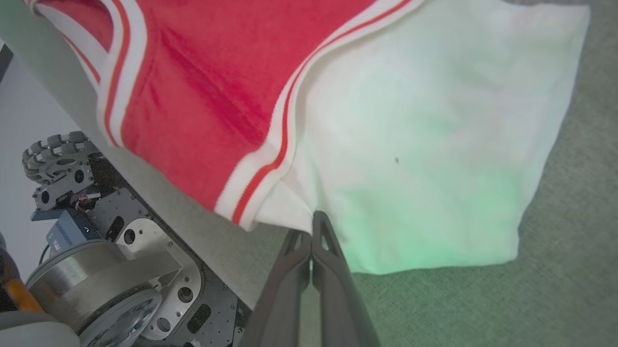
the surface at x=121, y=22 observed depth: 0.12m
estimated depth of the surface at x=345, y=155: 0.11m
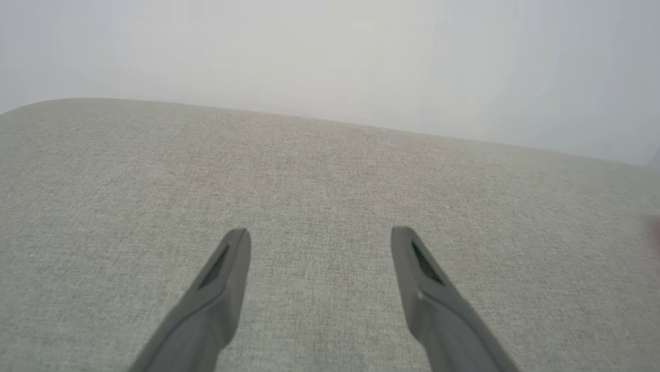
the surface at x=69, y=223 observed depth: 0.23m
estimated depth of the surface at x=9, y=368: 0.16m
